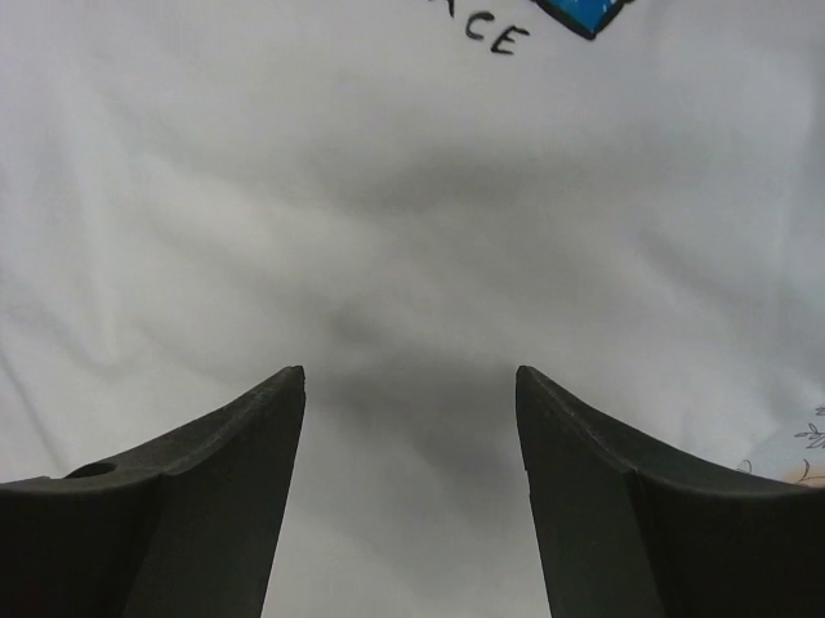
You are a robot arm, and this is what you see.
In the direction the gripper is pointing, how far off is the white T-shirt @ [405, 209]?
Estimated 0.041 m.

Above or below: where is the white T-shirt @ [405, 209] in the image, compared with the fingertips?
The white T-shirt @ [405, 209] appears above the fingertips in the image.

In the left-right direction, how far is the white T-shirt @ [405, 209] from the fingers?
Best guess: 0.001 m to the left.

